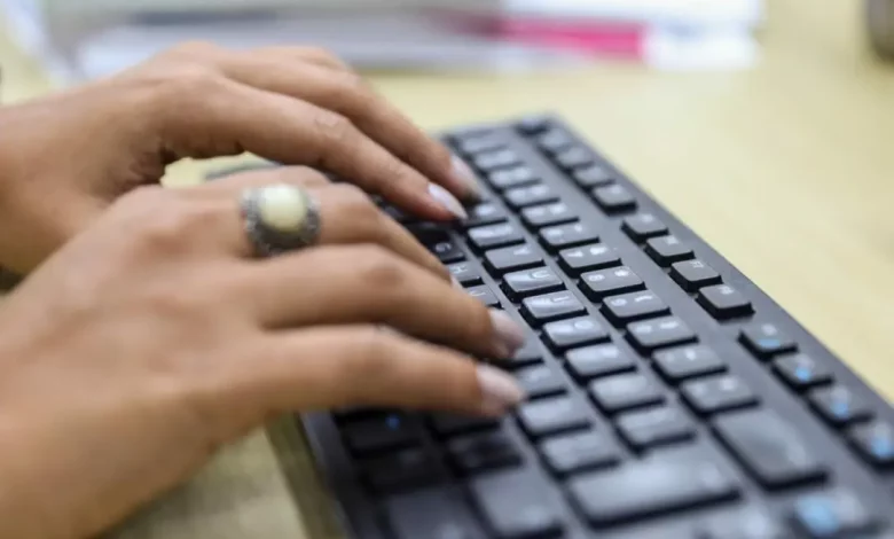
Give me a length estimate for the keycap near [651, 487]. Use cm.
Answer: 3.6
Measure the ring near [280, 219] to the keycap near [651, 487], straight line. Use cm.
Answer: 11.3
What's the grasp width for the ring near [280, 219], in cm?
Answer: 2.0
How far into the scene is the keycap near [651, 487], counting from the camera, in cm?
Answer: 34.4
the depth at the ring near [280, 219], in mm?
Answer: 385
